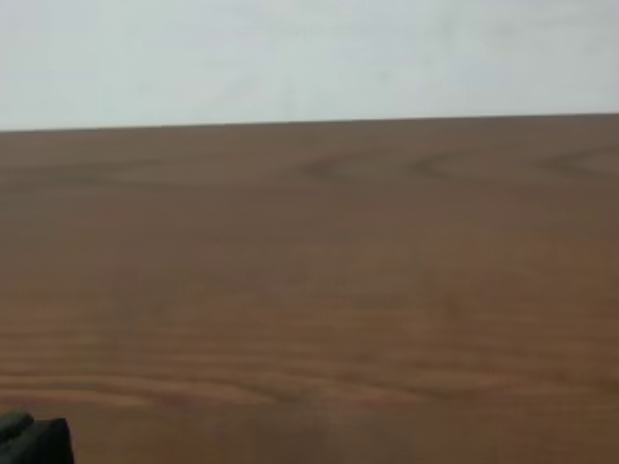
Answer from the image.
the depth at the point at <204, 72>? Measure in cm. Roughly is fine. 58 cm
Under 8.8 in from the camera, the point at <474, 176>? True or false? false
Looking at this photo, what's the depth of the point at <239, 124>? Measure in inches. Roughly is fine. 24 in
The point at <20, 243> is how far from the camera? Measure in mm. 458 mm
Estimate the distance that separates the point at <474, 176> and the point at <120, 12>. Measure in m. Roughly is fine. 0.33 m
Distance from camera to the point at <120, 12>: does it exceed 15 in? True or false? true
